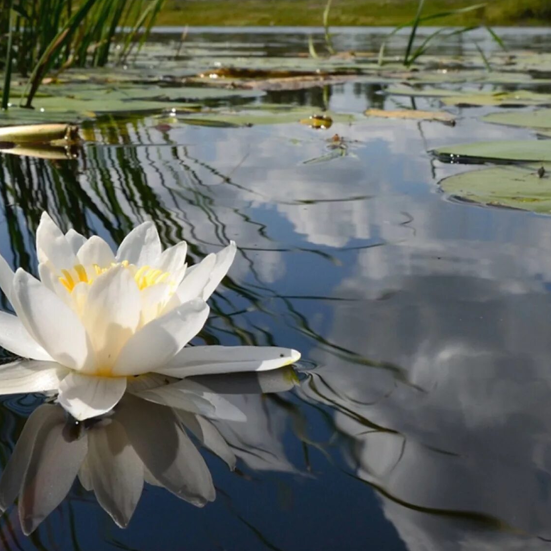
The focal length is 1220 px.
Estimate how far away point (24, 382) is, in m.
0.37
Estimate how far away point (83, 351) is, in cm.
36.7
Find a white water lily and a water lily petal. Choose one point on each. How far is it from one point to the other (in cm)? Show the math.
White water lily: at (101, 321), depth ≈ 36.5 cm
Water lily petal: at (227, 360), depth ≈ 38.4 cm
Offset in the image plane ≈ 3.9 cm
Depth offset = 38.4 − 36.5 = 1.9 cm
Distance = √(offset in the image plane² + depth offset²) = √(3.9² + 1.9²) = 4.3 cm
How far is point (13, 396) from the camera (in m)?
0.38
